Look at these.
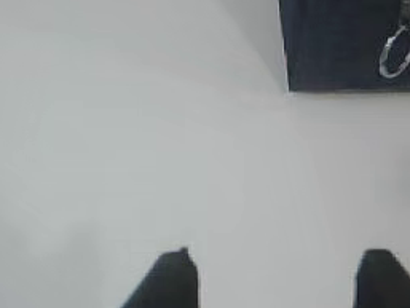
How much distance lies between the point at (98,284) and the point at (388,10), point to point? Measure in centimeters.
20.7 centimeters.
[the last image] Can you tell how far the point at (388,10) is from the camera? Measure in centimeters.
40.0 centimeters.
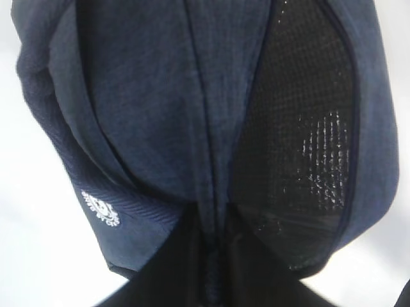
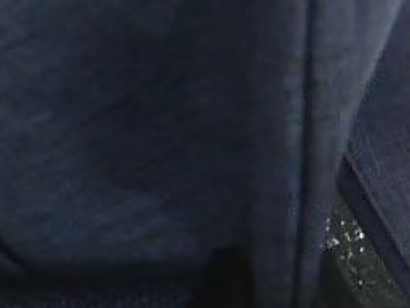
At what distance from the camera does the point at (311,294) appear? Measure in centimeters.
10.1 centimeters.
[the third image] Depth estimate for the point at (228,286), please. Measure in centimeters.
10.4 centimeters.
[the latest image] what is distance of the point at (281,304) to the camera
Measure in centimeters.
10.3 centimeters.
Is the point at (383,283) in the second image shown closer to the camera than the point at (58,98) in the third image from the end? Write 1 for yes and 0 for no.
1
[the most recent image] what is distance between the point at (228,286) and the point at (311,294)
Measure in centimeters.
1.1 centimeters.
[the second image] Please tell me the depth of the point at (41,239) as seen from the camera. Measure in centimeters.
34.9 centimeters.
